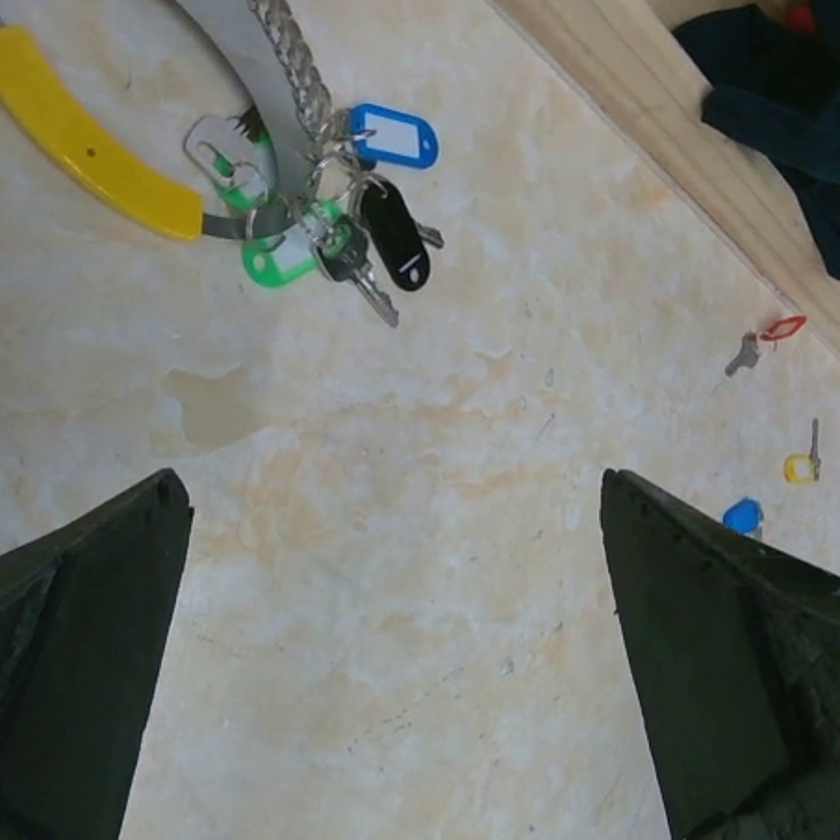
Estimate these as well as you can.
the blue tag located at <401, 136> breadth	2 centimeters
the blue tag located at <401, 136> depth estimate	30 centimeters
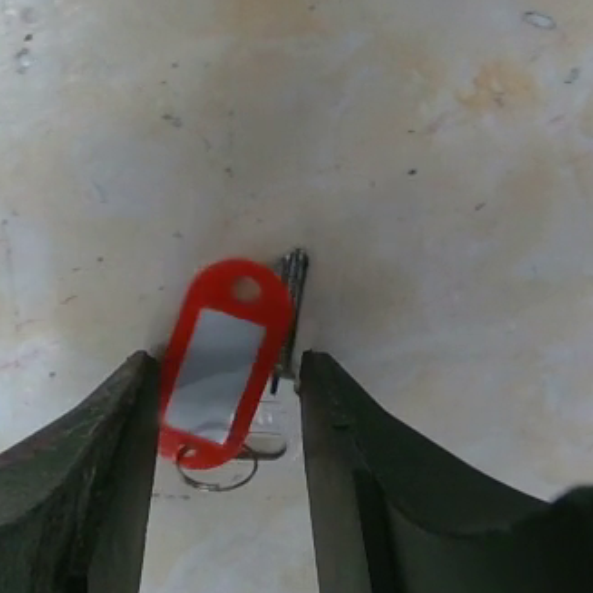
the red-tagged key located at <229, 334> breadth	2 centimeters
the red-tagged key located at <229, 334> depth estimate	15 centimeters
